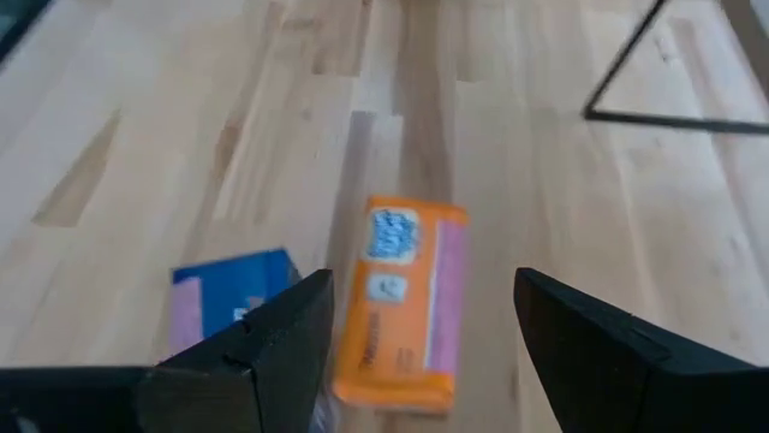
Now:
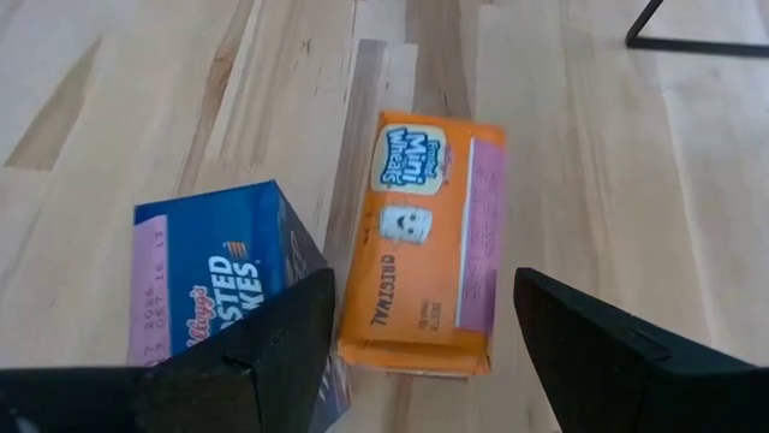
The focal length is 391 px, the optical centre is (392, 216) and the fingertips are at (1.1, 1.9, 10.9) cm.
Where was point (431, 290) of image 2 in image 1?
[406, 341]
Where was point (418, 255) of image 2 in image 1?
[396, 313]
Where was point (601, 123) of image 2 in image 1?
[563, 186]
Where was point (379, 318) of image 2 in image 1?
[365, 364]
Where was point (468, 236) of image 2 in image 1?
[435, 298]
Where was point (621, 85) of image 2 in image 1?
[581, 153]
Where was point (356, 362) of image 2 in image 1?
[346, 398]
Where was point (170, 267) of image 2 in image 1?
[202, 319]
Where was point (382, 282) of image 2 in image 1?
[368, 335]
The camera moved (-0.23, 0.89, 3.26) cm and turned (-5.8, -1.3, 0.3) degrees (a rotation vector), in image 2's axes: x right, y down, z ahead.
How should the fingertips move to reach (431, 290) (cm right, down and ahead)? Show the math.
In image 1: (406, 341)
Lens distortion: small
Without the rotation = (406, 341) rotated by (5.8, 1.3, -0.3) degrees = (415, 299)
Disparity in x = 415 - 431 = -16 px
Pixels from centre = 415 - 392 = 23 px
Depth = (focal length * move right - pixels from centre * move ahead) / disparity = (391 * (-0.23) - 23 * 3.26) / (-16) = (-89.93 - 74.98) / (-16) = -164.91 / (-16) = 10.3 cm
Right of the camera = (x - centre x) * depth / focal length = (431 - 392) * 10.3 / 391 = 1.0 cm
Down from the camera = (y - centre y) * depth / focal length = (290 - 216) * 10.3 / 391 = 1.9 cm
Offset = (right, down, depth) - fingertips = (1.0, 1.9, 10.3) - (1.1, 1.9, 10.9) = (-0.1, 0.0, -0.6) cm
Is that point where the fingertips would close? yes
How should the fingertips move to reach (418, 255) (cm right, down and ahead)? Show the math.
In image 1: (396, 313)
Lens distortion: small
Without the rotation = (396, 313) rotated by (5.8, 1.3, -0.3) degrees = (405, 272)
Disparity in y = 272 - 255 = 17 px
Pixels from centre = 272 - 216 = 56 px
Depth = (focal length * move down - pixels from centre * move ahead) / disparity = (391 * 0.89 - 56 * 3.26) / 17 = (347.99 - 182.56) / 17 = 165.43 / 17 = 9.7 cm
Right of the camera = (x - centre x) * depth / focal length = (418 - 392) * 9.7 / 391 = 0.6 cm
Down from the camera = (y - centre y) * depth / focal length = (255 - 216) * 9.7 / 391 = 1.0 cm
Offset = (right, down, depth) - fingertips = (0.6, 1.0, 9.7) - (1.1, 1.9, 10.9) = (-0.5, -0.9, -1.2) cm
Is that point where the fingertips would close? maybe
